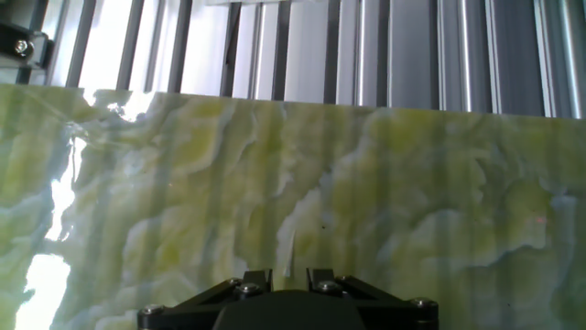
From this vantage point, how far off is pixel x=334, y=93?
About 31.5 cm
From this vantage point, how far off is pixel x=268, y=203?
About 29.3 cm
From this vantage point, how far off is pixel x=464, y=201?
About 29.0 cm
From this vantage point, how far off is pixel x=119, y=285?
About 28.1 cm
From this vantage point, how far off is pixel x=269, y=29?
About 33.1 cm
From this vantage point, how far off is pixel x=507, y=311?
About 27.1 cm
